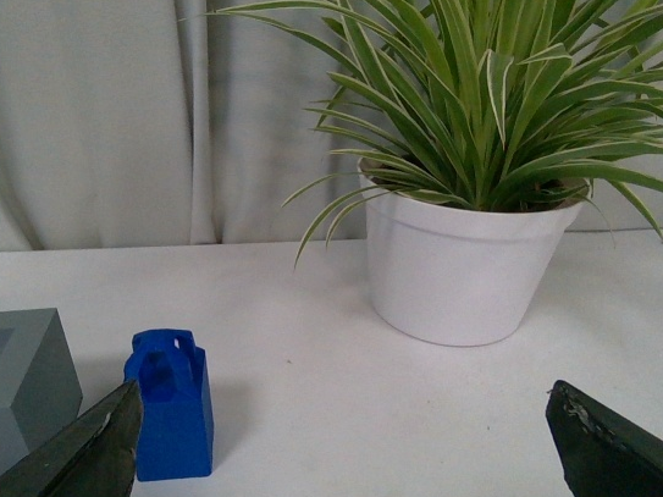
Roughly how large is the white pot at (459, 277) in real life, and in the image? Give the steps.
Real size ≈ 14.3 cm
Edges: (368, 267), (542, 276)
Size in the image = √((542 - 368)² + (276 - 267)²) = 174 px
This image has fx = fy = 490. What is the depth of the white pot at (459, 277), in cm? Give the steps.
Depth = focal length · real size / size in the image = 490 · 14.3 / 174 = 40.3 cm
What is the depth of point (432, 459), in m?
0.318
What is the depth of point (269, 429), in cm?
34.1
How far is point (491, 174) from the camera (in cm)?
37.4
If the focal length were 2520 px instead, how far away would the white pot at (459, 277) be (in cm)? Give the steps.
Depth = focal length · real size / size in the image = 2520 · 14.3 / 174 = 207.1 cm
